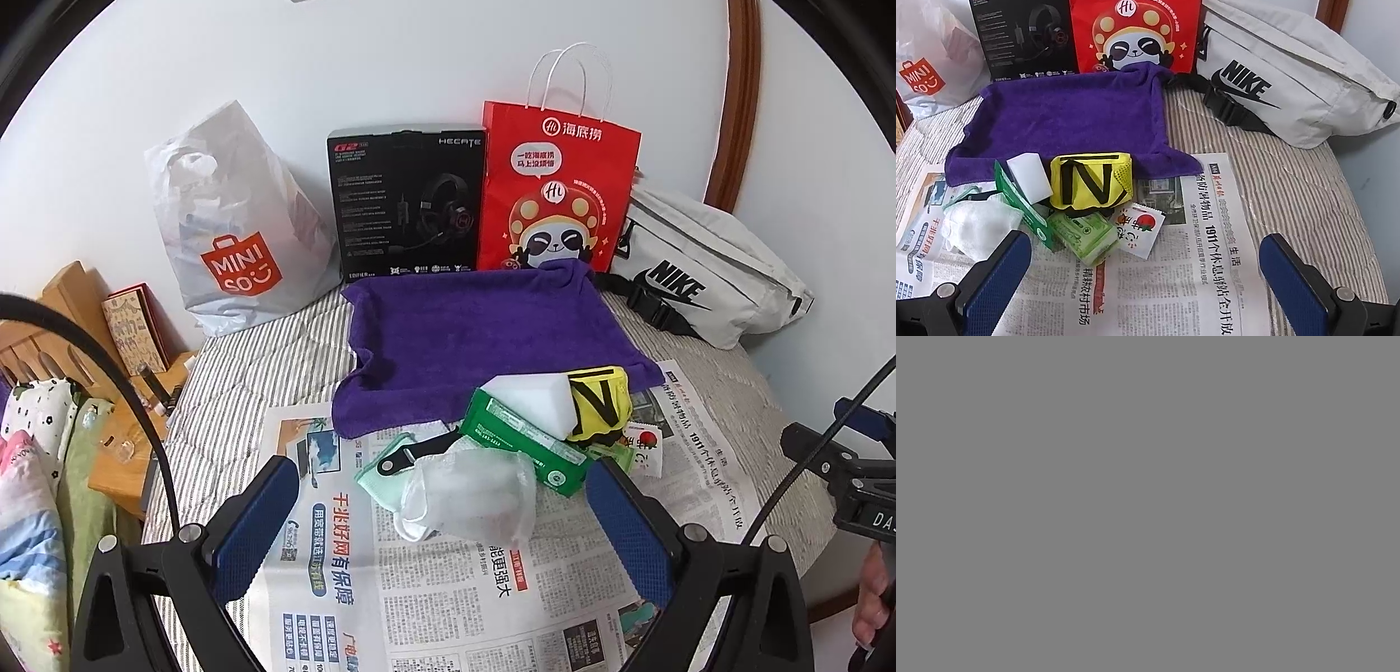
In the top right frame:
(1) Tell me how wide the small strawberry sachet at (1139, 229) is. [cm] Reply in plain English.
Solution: That'd be about 6.1 cm.
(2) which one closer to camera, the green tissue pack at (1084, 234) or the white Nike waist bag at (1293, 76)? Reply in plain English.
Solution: The closer one is the green tissue pack.
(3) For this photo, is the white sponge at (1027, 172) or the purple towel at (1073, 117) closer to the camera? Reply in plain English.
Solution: The white sponge is the nearer one.
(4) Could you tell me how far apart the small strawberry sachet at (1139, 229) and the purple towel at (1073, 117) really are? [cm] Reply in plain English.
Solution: Close to 24.2 cm.
